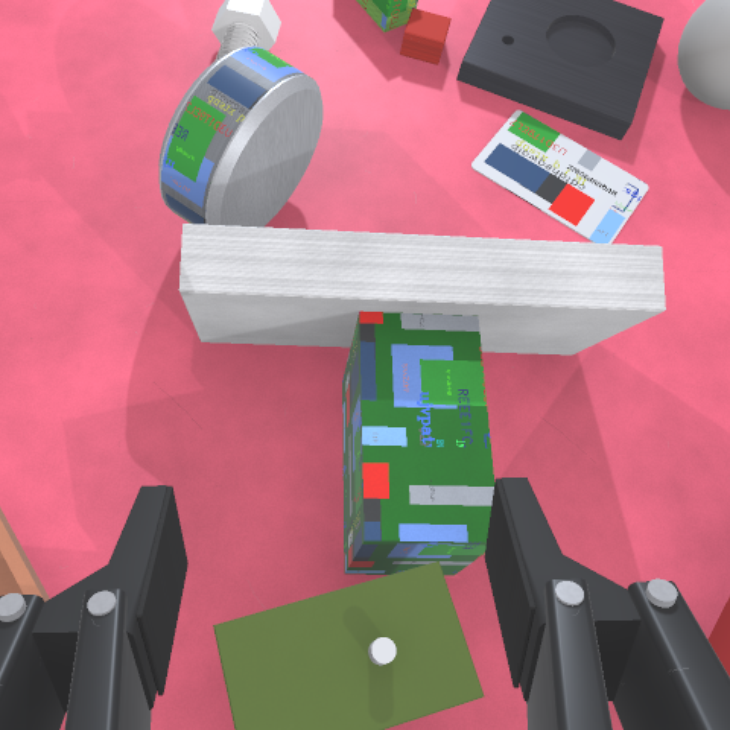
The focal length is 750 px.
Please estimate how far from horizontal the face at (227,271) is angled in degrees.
15

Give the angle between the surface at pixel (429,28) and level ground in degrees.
0

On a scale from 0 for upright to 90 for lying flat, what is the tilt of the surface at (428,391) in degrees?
90

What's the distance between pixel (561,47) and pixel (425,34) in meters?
0.084

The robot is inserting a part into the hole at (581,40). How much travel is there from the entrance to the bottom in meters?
0.005

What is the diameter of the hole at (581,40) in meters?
0.042

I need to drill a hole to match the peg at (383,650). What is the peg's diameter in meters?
0.008

